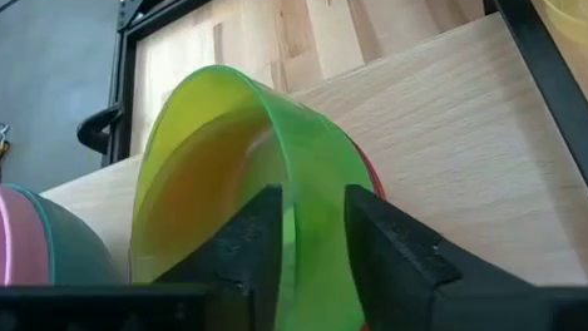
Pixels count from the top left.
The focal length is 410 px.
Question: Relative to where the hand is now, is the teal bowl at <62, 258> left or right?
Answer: Looks like left.

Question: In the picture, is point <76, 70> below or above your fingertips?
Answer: In the picture, point <76, 70> is above the fingertips.

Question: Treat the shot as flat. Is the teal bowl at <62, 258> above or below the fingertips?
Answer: In the shot, the teal bowl at <62, 258> is below the fingertips.

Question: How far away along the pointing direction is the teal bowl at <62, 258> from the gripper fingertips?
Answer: About 5.5 centimetres, forward only.

